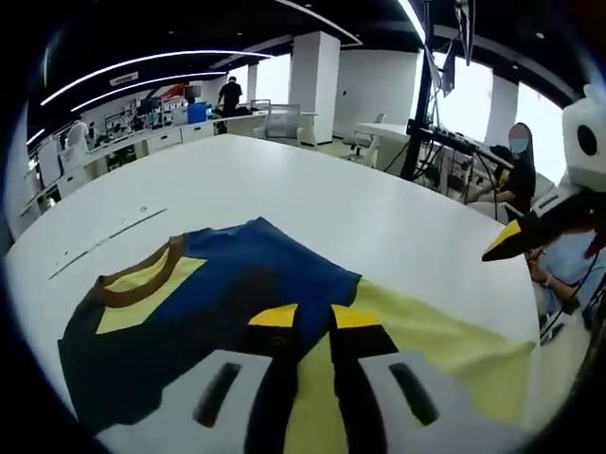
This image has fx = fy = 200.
depth of the white table at (378, 218)
A rough figure will do. Answer: 283 millimetres.
What's the camera depth reading for the surface at (471, 211)? A rough figure will do. Answer: 337 millimetres.
What's the depth of the surface at (317, 323) in this frame? A rough figure will do. Answer: 139 millimetres.
Which would the camera see as farther away: the surface at (194, 163) or the surface at (331, 391)? Answer: The surface at (194, 163).
Distance between the surface at (317, 323) and the white table at (378, 218) please
A rough figure will do. Answer: 191 millimetres.
Distance of the surface at (323, 124) from camera < 2000 millimetres? Write 1 for yes and 0 for no. Answer: 0
For this image, determine the depth of the surface at (391, 227). A rough figure will do. Answer: 264 millimetres.
